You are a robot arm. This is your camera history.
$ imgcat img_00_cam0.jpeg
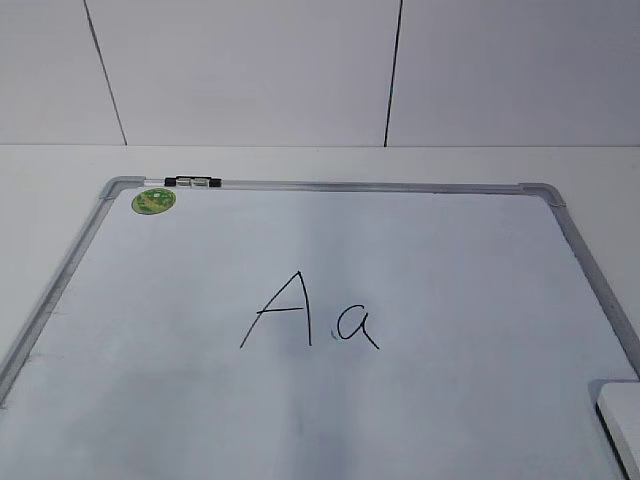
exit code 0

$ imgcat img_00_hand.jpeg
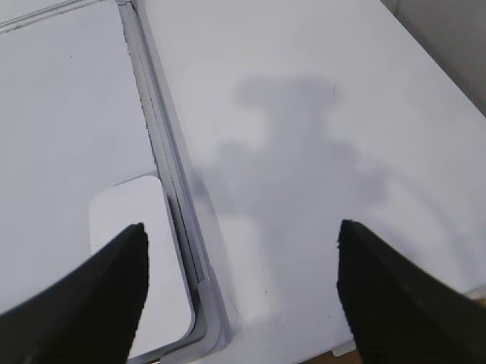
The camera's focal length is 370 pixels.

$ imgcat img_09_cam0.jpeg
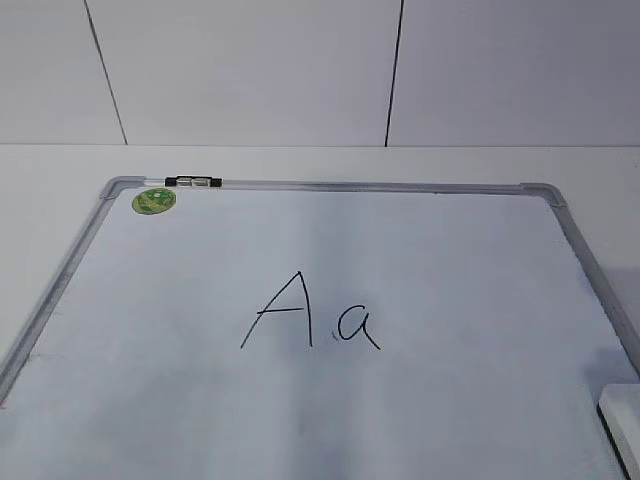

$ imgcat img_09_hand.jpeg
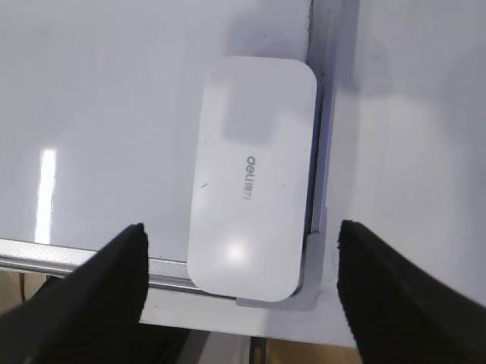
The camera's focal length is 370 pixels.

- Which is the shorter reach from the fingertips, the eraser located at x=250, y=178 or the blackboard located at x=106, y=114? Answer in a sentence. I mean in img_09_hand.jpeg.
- Of the eraser located at x=250, y=178 and the blackboard located at x=106, y=114, the fingers are closer to the eraser.
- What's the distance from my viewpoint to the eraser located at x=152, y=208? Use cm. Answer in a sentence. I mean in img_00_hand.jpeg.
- From the lens, the eraser located at x=152, y=208 is about 31.8 centimetres away.
